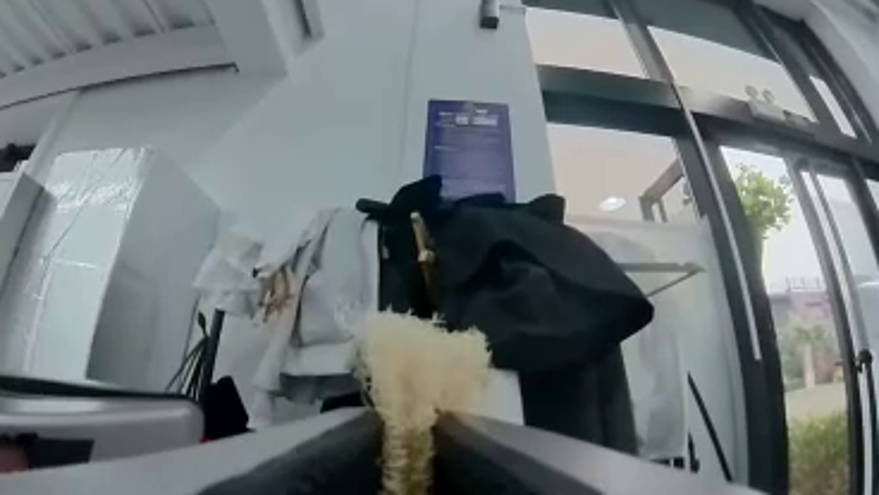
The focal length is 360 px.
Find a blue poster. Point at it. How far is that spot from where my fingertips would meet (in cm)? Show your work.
Where the fingertips would meet: at (392, 401), depth ≈ 10.7 cm
Blue poster: at (466, 135), depth ≈ 124.3 cm
Forward = object depth − fingertip depth = 124.3 − 10.7 = 113.6 cm
Right of the fingertips ≈ 19.2 cm
Down from the fingertips ≈ -39.9 cm
Straight-line distance = √(forward² + right² + down²) = √(113.6² + 19.2² + (-39.9)²) = 121.9 cm
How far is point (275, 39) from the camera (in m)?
1.291
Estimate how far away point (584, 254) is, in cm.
62.8
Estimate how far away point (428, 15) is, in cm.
159.5
